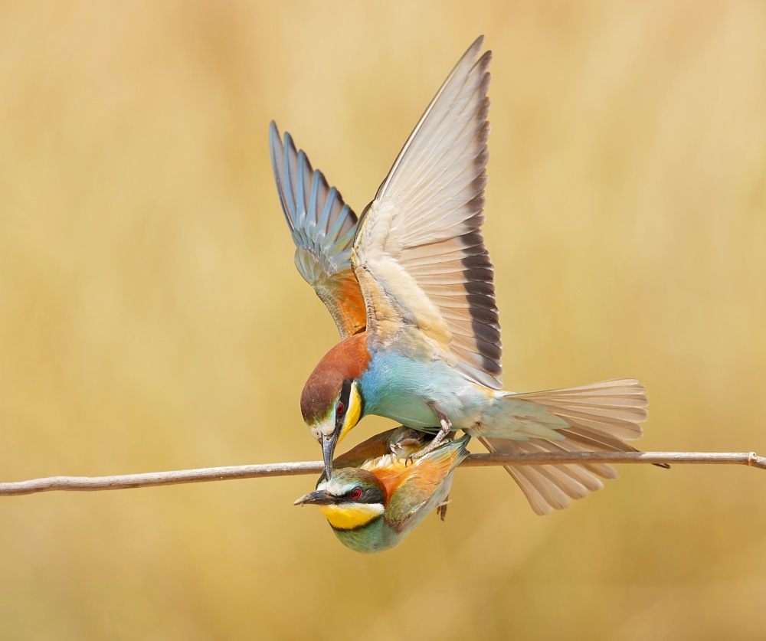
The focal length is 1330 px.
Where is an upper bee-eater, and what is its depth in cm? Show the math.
Pixel: (435, 305)
Edge pixels: (274, 125), (546, 512)
Size in pixels = √((546 − 274)² + (512 − 125)²) = 473 px
Physical size ≈ 23.5 cm
Distance = focal length × physical size ÷ size in pixels = 1330 × 23.5 ÷ 473 = 66.1 cm
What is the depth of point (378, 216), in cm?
64.7
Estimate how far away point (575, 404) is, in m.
0.638
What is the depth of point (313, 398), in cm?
60.0
